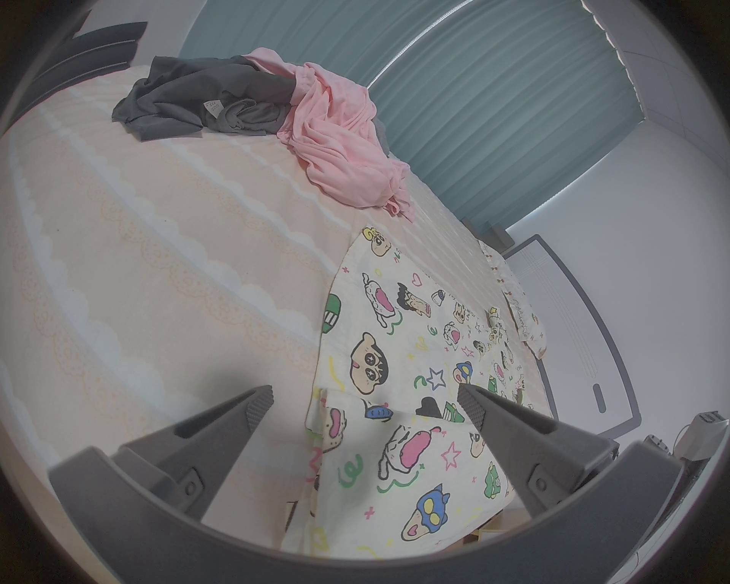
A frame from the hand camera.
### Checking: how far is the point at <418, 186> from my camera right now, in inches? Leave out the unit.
33.7

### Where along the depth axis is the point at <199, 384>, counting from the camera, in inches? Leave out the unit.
2.9

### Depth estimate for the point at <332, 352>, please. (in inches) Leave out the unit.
5.2

